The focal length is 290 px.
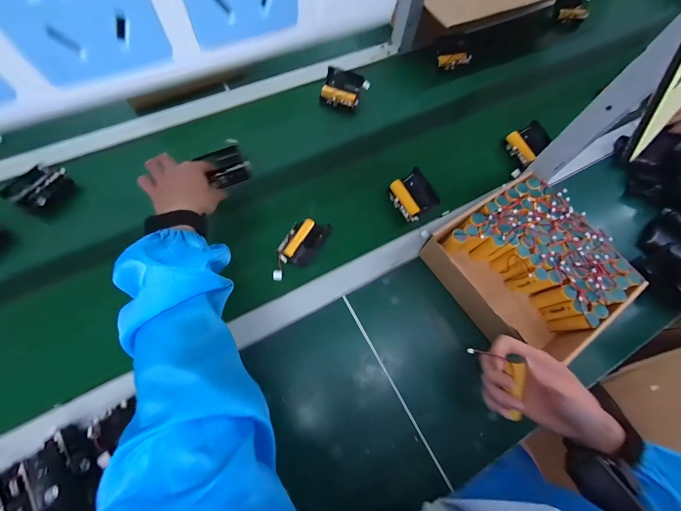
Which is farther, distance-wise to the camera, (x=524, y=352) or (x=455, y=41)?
(x=455, y=41)

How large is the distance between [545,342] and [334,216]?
1.324ft

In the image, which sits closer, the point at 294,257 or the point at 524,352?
the point at 524,352

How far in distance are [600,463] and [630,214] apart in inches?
20.51

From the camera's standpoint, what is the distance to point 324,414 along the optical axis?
400 mm

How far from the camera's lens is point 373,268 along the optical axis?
492 mm

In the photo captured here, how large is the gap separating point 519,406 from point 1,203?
2.585 feet

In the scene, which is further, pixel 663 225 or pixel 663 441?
pixel 663 225

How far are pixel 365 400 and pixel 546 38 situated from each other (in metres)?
1.095

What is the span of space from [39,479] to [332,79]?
0.734m

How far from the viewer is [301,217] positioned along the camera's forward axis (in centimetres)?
54.3

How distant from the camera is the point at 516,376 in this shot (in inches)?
12.45

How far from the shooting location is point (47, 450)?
32.7cm

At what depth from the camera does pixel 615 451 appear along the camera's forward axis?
295 millimetres

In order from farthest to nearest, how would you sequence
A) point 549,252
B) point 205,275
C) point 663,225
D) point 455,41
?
point 455,41, point 663,225, point 549,252, point 205,275

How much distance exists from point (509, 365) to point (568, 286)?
19.3cm

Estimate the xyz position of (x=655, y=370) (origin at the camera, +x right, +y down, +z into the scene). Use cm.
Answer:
(50.7, 18.6, 47.5)

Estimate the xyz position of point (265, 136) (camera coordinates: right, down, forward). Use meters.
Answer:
(-0.168, -0.264, 0.657)

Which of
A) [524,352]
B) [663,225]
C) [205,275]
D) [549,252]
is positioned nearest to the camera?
[205,275]

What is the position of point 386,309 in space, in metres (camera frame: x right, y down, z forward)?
(0.073, 0.084, 0.463)

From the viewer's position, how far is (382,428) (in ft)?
1.327

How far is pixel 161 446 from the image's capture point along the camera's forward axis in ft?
0.718

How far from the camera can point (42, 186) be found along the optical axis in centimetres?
47.1
